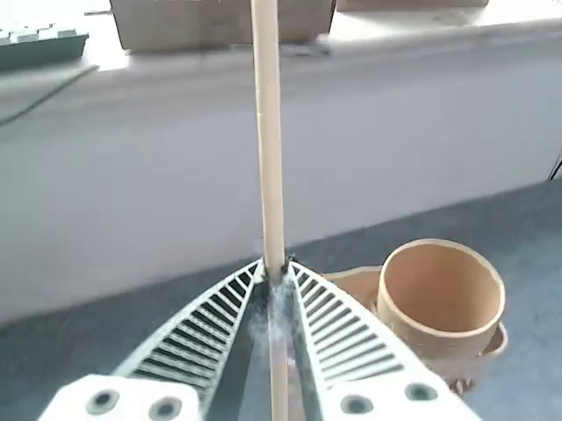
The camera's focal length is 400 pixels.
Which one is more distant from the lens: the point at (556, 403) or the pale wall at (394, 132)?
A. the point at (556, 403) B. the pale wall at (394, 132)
B.
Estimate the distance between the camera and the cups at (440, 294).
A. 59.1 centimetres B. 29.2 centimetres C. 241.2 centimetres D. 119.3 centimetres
B.
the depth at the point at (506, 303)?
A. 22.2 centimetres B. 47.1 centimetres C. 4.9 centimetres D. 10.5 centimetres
B.
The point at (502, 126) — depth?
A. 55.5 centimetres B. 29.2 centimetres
A.
